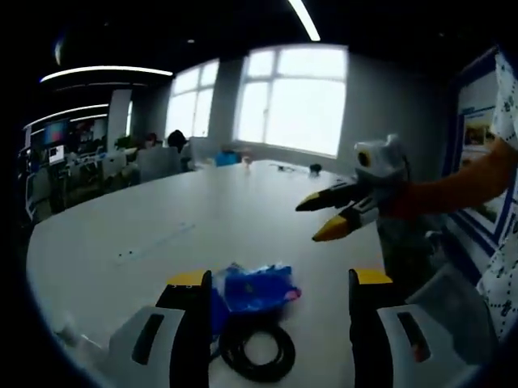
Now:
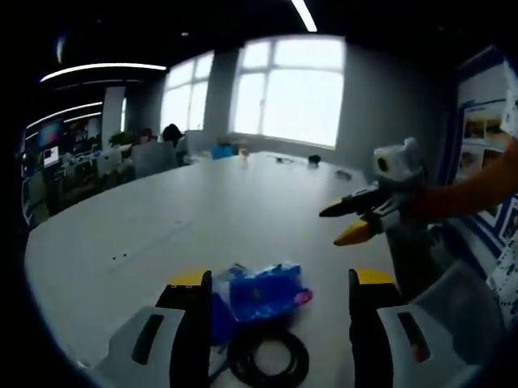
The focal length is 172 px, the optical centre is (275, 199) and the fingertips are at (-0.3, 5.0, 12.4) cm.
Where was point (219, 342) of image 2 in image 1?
[215, 333]
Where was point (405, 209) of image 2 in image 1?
[385, 206]
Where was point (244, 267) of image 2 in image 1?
[240, 266]
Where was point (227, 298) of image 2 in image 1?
[222, 292]
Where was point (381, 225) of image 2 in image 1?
[360, 222]
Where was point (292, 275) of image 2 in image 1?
[283, 275]
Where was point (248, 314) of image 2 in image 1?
[241, 306]
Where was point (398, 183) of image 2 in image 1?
[379, 179]
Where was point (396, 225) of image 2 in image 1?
[380, 226]
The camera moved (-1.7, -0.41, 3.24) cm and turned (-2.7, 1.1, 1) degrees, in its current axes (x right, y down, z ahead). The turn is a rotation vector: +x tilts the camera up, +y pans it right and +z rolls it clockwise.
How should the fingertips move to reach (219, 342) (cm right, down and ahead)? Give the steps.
In image 1: (215, 333)
Lens distortion: too large to triangulate
Depth ≈ 16.9 cm
Right of the camera ≈ -7.9 cm
Down from the camera ≈ 20.1 cm
From the fingertips = (right, down, depth) − fingertips = (-7.9, 20.1, 16.9) − (-0.3, 5.0, 12.4) = (-7.6, 15.1, 4.5) cm
If I closed now, would that point be between the fingertips? no
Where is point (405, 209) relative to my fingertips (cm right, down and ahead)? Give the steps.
In image 1: (385, 206)
Lens distortion: too large to triangulate
Depth ≈ 20.2 cm
Right of the camera ≈ 19.3 cm
Down from the camera ≈ 1.6 cm
From the fingertips = (right, down, depth) − fingertips = (19.3, 1.6, 20.2) − (-0.3, 5.0, 12.4) = (19.6, -3.4, 7.8) cm
If I closed now, would that point be between the fingertips? no
